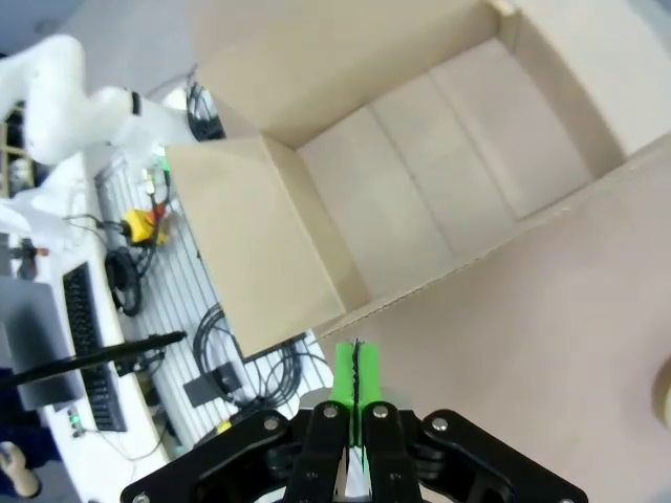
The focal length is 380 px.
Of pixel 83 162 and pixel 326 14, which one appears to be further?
pixel 83 162

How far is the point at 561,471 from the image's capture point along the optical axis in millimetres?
408

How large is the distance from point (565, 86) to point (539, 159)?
105 mm

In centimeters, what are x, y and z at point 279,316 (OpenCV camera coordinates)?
(-5.8, 5.4, 36.7)

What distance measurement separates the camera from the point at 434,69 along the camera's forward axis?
470mm

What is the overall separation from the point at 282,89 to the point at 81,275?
758 millimetres

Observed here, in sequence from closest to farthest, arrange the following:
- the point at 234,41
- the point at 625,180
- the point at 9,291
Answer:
1. the point at 234,41
2. the point at 625,180
3. the point at 9,291

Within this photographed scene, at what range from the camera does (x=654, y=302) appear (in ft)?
1.217

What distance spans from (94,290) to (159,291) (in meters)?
0.192

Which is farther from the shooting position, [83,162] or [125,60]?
[125,60]

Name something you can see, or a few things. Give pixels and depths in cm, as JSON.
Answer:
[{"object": "box", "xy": [441, 189], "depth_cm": 47.0}]

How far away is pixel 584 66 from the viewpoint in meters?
0.308

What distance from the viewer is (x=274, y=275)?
0.383m

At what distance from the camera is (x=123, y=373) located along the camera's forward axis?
776 millimetres

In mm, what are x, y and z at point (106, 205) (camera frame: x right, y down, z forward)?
(-624, -148, 889)

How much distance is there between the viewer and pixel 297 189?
1.520ft

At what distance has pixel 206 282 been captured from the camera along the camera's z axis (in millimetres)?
772

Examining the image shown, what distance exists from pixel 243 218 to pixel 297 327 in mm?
126
